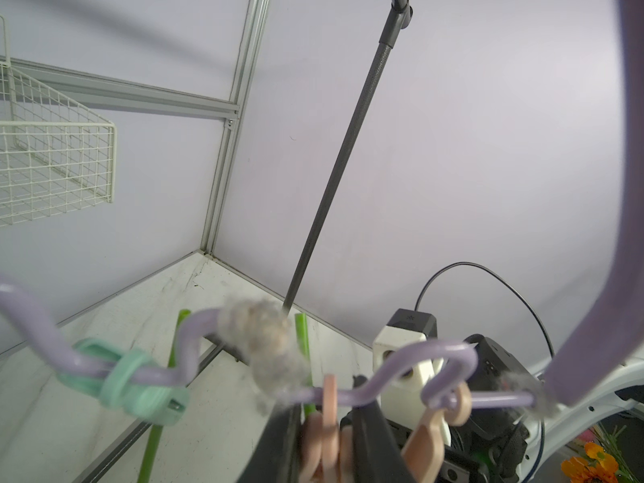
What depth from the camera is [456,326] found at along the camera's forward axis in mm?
705

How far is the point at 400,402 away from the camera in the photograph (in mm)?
200

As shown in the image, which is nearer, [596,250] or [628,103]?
[628,103]

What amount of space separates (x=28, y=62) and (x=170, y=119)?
23.0cm

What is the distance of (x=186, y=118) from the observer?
22.79 inches

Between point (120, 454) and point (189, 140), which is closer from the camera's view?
point (120, 454)

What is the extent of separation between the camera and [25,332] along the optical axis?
0.083m

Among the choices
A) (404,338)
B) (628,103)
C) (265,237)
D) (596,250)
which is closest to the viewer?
(628,103)

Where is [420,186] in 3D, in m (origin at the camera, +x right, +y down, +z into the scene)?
(0.230, -0.121, 0.626)

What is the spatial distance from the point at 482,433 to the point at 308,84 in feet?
2.181

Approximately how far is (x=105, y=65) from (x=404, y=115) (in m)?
0.534

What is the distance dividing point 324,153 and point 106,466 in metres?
0.640

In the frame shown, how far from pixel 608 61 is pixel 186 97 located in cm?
77.8

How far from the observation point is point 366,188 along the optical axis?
666mm

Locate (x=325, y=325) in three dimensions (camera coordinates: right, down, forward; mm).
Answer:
(12, 226, 787)

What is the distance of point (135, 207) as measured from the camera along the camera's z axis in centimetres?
56.4

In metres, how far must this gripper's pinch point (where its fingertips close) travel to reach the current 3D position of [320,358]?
0.595

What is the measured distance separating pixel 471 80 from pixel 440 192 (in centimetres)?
21.7

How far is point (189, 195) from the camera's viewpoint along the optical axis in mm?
700

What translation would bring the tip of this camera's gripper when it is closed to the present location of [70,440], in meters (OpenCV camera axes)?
(-0.343, 0.203, 0.281)

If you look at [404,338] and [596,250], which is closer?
[404,338]

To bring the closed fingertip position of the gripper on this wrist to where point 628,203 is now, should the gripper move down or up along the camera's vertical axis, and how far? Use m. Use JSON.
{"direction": "up", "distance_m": 0.058}

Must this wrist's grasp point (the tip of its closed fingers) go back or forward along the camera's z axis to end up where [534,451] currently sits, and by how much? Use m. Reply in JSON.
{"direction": "forward", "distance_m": 0.265}

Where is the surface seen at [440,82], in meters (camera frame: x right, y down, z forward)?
(0.246, -0.310, 0.553)

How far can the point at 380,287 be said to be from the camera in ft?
2.412

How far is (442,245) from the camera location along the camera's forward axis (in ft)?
2.133

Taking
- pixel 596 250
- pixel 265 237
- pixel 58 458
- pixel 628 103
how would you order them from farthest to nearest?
pixel 265 237 > pixel 596 250 > pixel 58 458 > pixel 628 103
